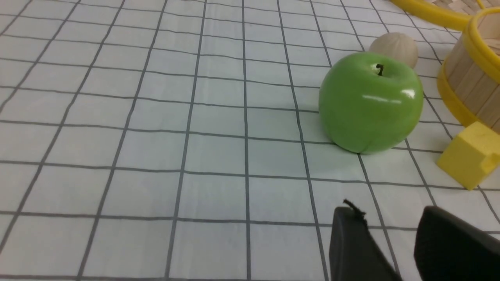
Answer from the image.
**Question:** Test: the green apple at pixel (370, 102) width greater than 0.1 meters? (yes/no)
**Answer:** No

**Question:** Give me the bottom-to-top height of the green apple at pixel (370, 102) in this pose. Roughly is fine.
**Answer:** 0.07 meters

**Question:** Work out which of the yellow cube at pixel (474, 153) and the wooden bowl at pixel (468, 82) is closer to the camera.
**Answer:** The yellow cube

